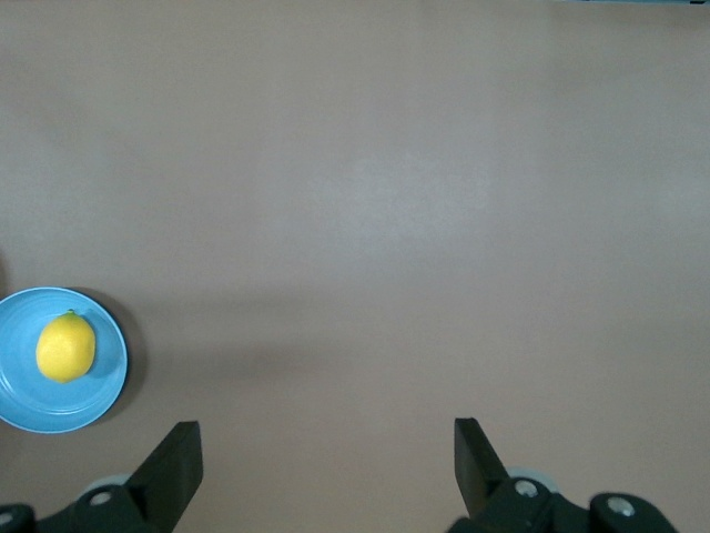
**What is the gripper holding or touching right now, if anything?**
Nothing; it's empty.

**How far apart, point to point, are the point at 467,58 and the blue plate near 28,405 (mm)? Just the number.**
780

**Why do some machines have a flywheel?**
A flywheel stores rotational energy and helps keep the machine turning at a steady speed.

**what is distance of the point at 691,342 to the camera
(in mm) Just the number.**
656

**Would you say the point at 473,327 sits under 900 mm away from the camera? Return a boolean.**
true

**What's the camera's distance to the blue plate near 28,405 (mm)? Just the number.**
583

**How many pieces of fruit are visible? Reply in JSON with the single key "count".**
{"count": 1}

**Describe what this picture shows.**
A yellow lemon sits on a round blue plate at the left of a plain greyish-beige surface, with two dark gripper fingers reaching in from the bottom edge.

